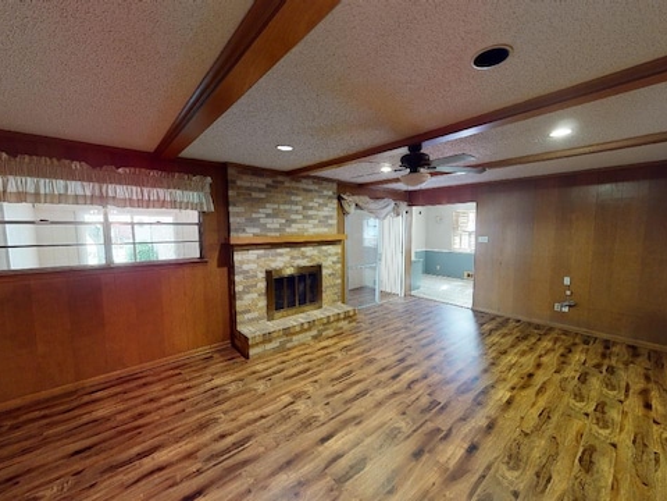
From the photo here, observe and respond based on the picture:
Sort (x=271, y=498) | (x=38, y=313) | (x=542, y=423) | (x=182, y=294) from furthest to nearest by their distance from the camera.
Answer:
(x=182, y=294), (x=38, y=313), (x=542, y=423), (x=271, y=498)

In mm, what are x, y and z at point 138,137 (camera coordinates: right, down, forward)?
(-1617, -947, 2532)

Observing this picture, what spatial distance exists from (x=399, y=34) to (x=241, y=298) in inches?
127

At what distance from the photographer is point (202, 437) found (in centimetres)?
214

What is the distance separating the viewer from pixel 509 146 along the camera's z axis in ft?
8.53

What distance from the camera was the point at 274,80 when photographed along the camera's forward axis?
1.49 meters

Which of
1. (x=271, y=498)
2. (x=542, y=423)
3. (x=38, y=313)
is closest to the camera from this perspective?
(x=271, y=498)

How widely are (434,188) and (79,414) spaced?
5517 millimetres

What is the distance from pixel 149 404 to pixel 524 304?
16.1 ft

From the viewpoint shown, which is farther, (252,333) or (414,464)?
(252,333)

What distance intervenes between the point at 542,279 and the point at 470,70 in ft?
13.0

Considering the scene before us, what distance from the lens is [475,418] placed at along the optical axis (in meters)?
2.23

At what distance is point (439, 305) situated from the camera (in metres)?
5.34

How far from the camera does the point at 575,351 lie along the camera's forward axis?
3295 millimetres

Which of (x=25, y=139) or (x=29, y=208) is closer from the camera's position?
(x=25, y=139)

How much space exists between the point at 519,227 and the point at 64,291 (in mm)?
5534

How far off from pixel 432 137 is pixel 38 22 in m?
2.13

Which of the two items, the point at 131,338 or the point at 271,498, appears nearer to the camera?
the point at 271,498

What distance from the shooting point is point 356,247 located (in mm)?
6356

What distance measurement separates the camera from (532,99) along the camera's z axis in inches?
64.0

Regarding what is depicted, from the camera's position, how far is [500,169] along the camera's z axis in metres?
3.54

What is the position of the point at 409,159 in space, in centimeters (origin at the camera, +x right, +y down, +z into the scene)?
(64, -75, 238)

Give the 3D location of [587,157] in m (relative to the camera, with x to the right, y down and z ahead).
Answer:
(2.75, -1.00, 3.02)
